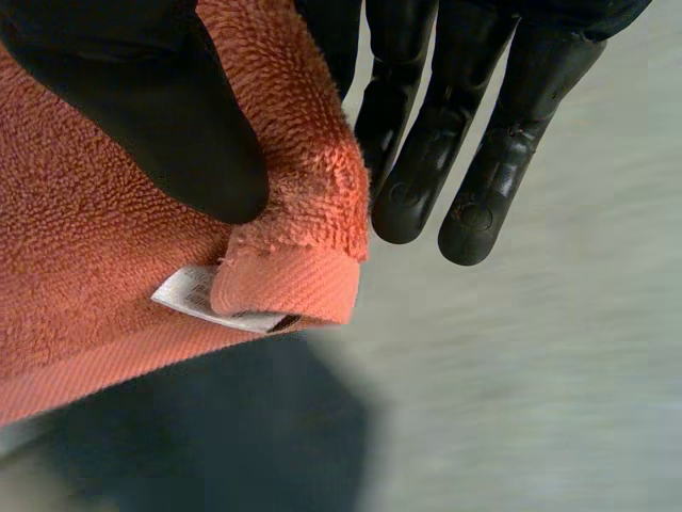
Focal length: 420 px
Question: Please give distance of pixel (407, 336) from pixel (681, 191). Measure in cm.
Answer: 38.6 centimetres

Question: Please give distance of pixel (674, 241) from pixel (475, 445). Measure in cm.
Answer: 38.9 centimetres

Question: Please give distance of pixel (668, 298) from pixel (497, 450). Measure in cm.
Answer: 31.7 centimetres

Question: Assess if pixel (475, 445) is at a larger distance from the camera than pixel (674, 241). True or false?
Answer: true

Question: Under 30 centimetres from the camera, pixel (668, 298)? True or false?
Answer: false

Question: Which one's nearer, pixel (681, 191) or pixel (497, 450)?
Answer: pixel (681, 191)

